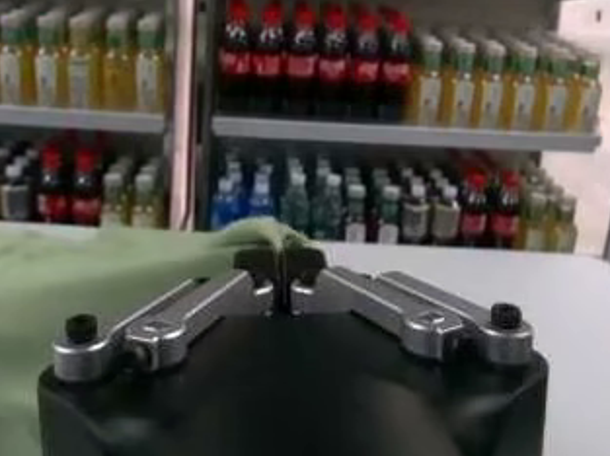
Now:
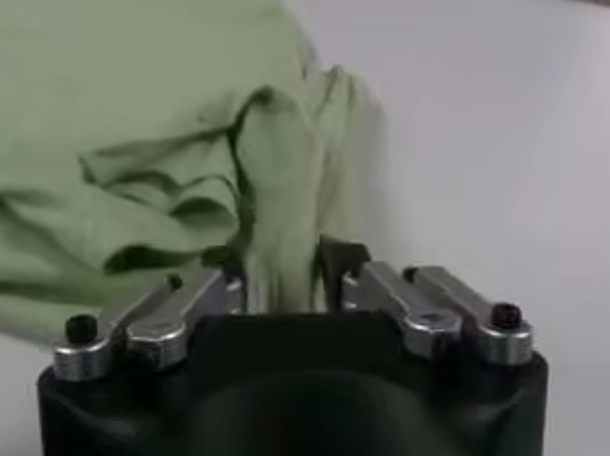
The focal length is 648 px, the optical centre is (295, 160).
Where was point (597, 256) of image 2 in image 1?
out of view
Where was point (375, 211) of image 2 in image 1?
out of view
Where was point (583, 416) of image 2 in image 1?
out of view
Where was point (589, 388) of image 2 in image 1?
out of view
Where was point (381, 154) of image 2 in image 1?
out of view
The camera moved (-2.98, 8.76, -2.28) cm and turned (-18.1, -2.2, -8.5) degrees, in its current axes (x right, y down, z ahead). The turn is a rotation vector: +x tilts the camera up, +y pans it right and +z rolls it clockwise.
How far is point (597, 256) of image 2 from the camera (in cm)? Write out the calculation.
Same point in image 1: out of view, so can't triangulate
Depth by eye ≈ 31.6 cm
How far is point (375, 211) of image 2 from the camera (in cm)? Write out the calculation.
Same point in image 1: out of view, so can't triangulate
Depth by eye ≈ 30.9 cm
